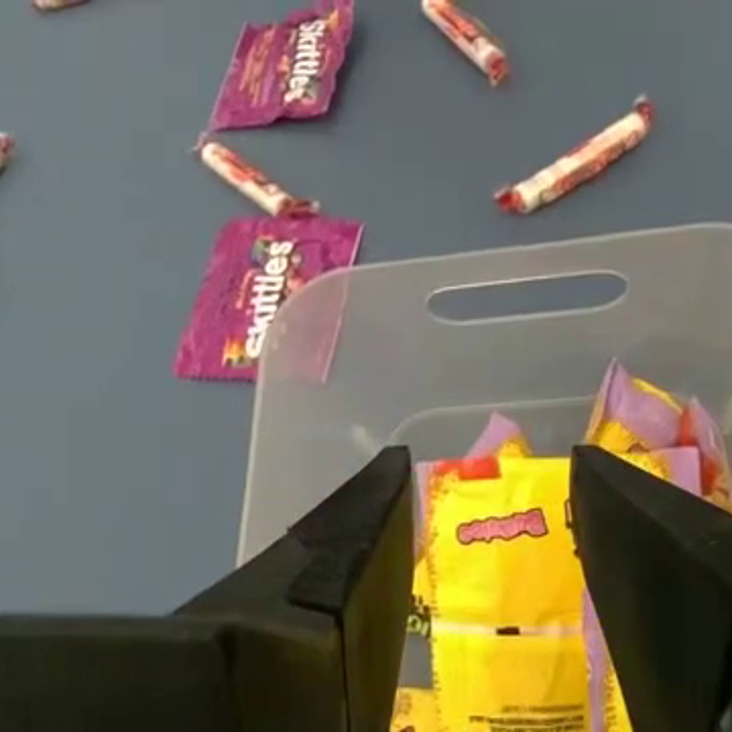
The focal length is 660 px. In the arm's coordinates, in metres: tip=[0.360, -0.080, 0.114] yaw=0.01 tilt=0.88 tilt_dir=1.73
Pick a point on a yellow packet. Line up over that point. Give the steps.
Yellow packet: at (501, 560)
Where the gripper would land: (519, 582)
Error right in the image ≈ -0.005 m
Error up in the image ≈ 0.006 m
Image right, in the arm's axes = (cos(yaw), sin(yaw)) = (cos(0.01), sin(0.01)) = (1.000, 0.010)
Image up, in the arm's axes = (-sin(yaw), cos(yaw)) = (-0.010, 1.000)
Move = error right * image right + error up * image up = -0.005 * (1.000, 0.010) + 0.006 * (-0.010, 1.000) = (-0.005, 0.006) m
Goal = tip + move = (0.360, -0.080) + (-0.005, 0.006) = (0.355, -0.074) m
Length of the move = sqrt((-0.005)^2 + 0.006^2) = 0.008 m
Lined up to begin with (within 0.02 m)? 0.008 < 0.02, so yes
